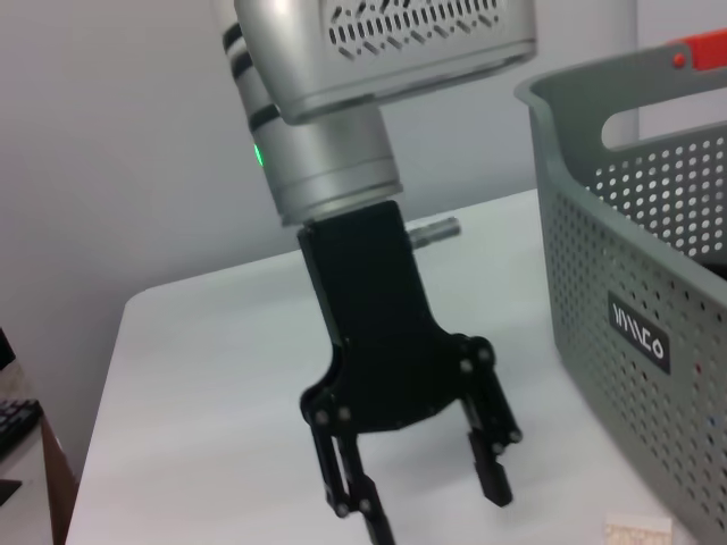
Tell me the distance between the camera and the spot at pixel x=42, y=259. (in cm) 74.1cm.
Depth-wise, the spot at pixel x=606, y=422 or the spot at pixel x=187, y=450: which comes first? The spot at pixel x=606, y=422.
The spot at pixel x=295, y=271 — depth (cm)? 70.4cm.
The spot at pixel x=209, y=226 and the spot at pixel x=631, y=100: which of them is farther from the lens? The spot at pixel x=209, y=226.
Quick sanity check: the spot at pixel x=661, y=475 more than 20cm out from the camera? Yes.
